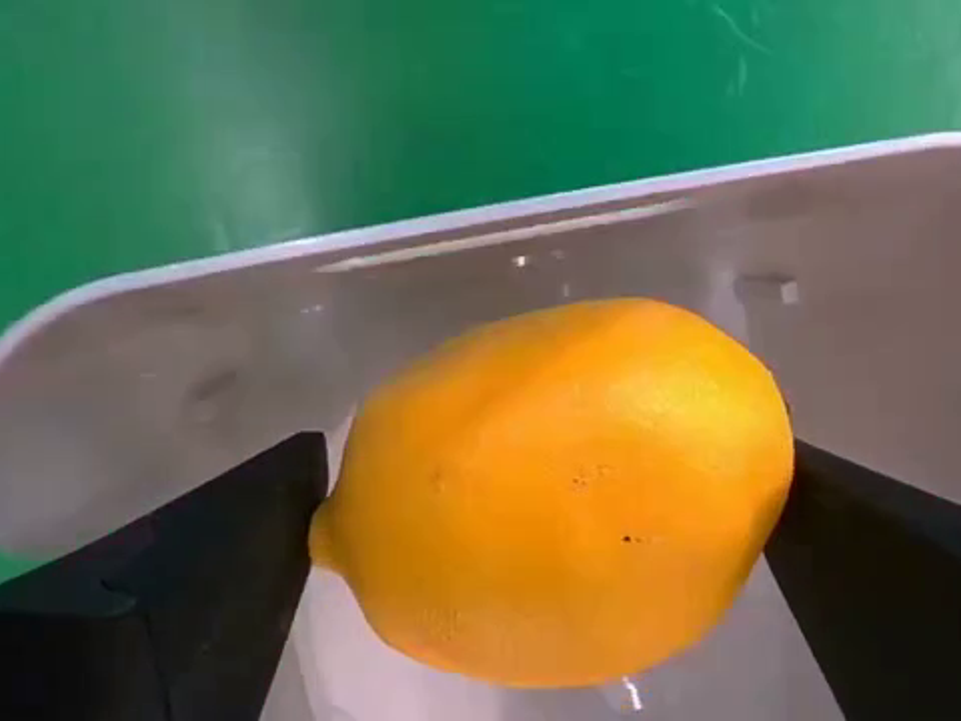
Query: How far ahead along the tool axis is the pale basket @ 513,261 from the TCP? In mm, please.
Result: approx. 53 mm
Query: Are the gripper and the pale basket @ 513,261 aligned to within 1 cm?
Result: no
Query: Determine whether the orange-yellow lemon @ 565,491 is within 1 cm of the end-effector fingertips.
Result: no
